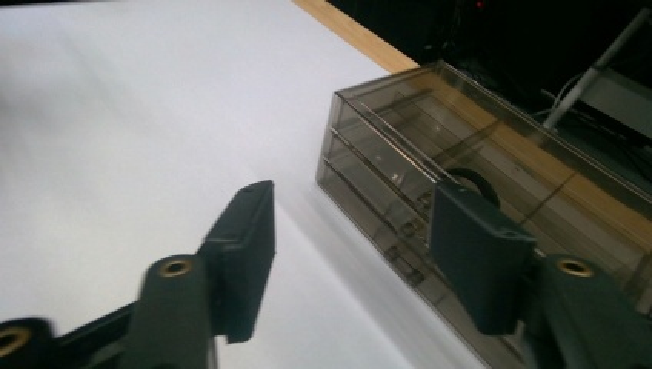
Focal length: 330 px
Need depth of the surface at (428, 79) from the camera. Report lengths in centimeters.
30.9

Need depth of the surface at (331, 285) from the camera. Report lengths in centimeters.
26.1

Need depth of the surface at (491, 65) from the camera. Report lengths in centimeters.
168.1

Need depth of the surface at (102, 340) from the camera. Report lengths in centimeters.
6.0

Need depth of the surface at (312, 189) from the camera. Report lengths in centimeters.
32.1

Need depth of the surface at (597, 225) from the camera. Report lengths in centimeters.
25.8

